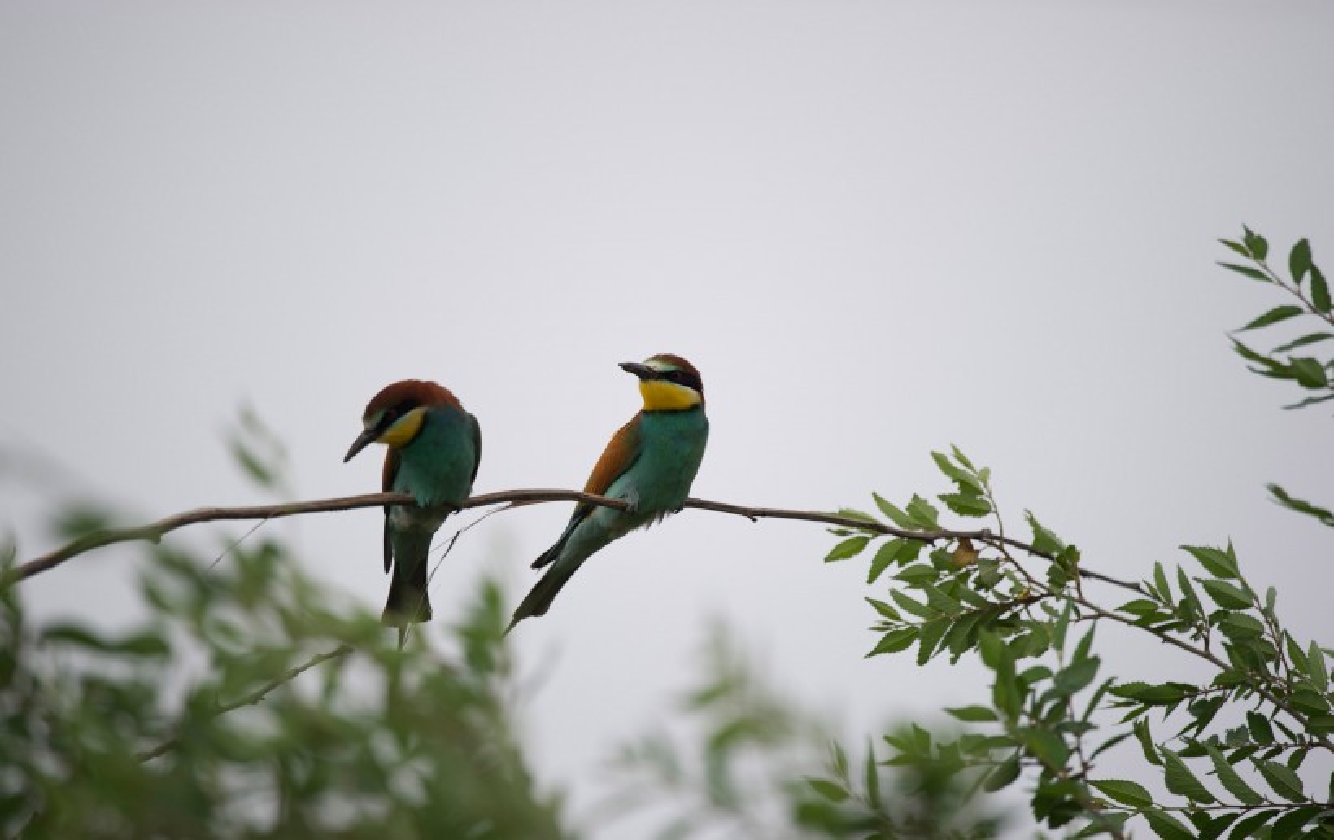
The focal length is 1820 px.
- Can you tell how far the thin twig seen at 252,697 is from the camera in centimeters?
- The thin twig seen at 252,697 sits about 99.5 centimetres away.
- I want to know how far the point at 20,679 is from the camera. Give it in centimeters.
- The point at 20,679 sits about 101.1 centimetres away.
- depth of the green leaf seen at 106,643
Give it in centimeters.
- Roughly 97.7 centimetres from the viewpoint.
